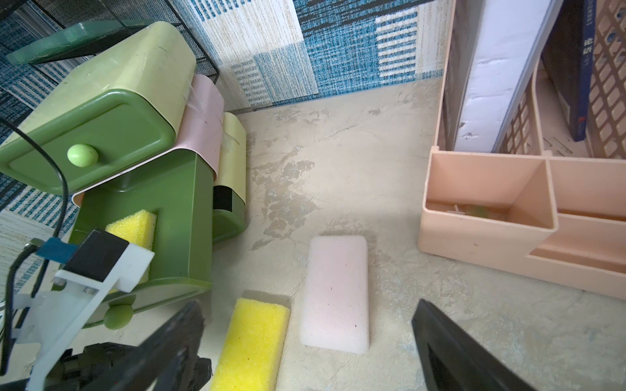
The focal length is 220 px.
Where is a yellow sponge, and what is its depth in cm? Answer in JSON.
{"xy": [248, 363], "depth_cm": 24.0}
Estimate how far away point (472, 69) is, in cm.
20.1
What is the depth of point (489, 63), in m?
0.194
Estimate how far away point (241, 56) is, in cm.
50.8
